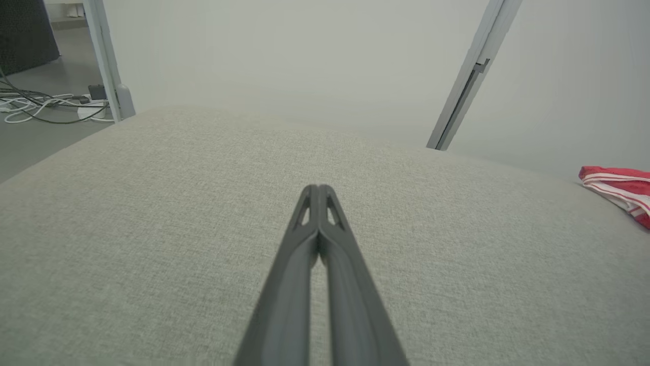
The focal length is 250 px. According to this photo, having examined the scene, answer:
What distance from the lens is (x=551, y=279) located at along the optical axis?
8.92 inches

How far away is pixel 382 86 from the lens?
27.34 inches

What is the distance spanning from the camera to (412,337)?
0.563ft

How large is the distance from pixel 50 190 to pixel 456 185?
45.8cm

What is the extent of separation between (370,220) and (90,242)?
0.788 ft

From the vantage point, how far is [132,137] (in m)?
0.334

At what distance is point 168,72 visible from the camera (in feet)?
2.567

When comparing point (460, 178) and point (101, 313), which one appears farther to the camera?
point (460, 178)

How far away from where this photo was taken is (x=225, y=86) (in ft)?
2.532

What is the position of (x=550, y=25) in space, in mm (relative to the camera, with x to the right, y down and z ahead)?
(526, -342, 556)

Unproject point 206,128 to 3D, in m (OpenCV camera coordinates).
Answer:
(-0.179, -0.067, 0.380)

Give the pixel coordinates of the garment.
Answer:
(619,191)

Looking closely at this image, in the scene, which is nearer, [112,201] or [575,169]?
[112,201]

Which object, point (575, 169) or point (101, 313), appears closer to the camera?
point (101, 313)

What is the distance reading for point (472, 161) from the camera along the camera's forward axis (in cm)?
42.9

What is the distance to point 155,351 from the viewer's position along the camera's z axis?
0.140m

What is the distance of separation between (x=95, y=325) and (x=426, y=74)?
748 mm

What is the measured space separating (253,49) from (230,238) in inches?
25.27
